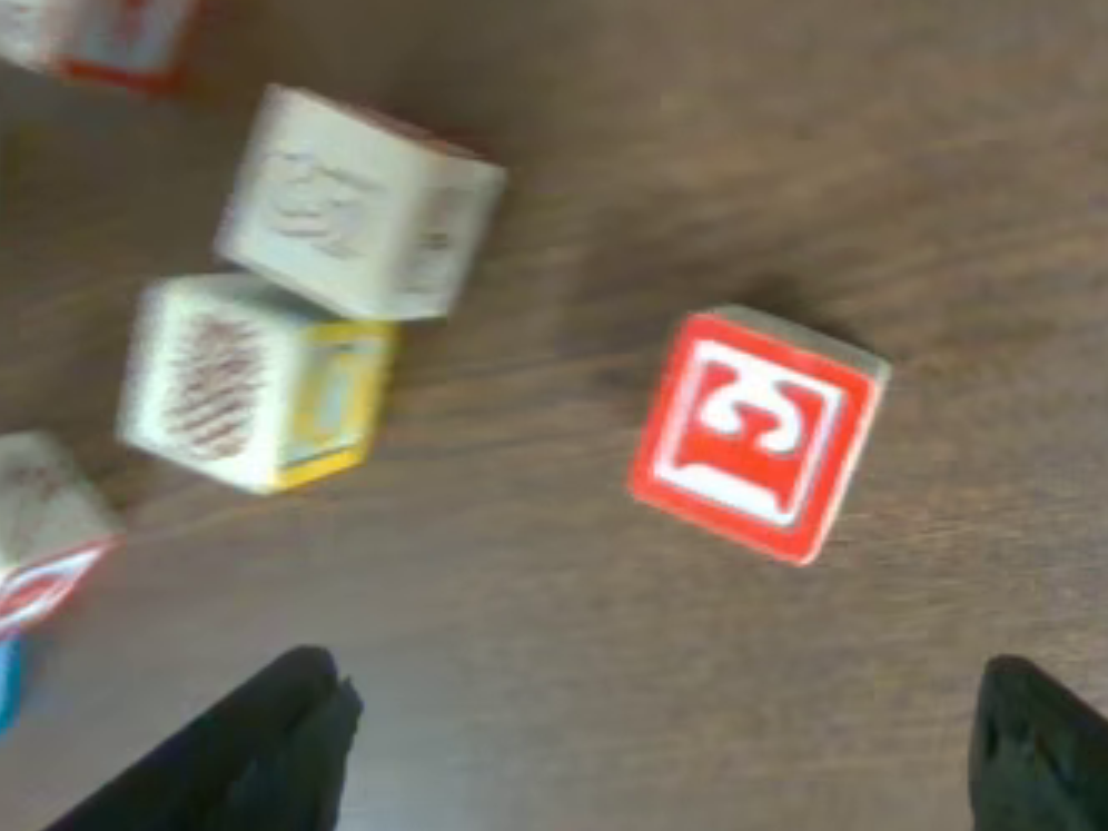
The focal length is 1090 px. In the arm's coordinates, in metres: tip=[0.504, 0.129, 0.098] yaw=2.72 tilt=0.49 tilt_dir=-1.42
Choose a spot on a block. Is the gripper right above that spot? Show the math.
Block: pixel (769, 398)
Spot straight below the gripper: (780, 536)
Offset right in the picture ≈ -0.002 m
Offset up in the picture ≈ 0.021 m
Picture right, in the arm's axes = (cos(yaw), sin(yaw)) = (cos(2.72), sin(2.72)) = (-0.912, 0.409)
Picture up, in the arm's axes = (-sin(yaw), cos(yaw)) = (-0.409, -0.912)
Move = offset right · picture right + offset up · picture up = -0.002 · (-0.912, 0.409) + 0.021 · (-0.409, -0.912) = (-0.007, -0.020) m
Target = tip + move = (0.504, 0.129) + (-0.007, -0.020) = (0.497, 0.109) m
Length of the move = √((-0.007)² + (-0.020)²) = 0.021 m
Lined up (within 0.02 m)? 0.021 ≥ 0.02, so no
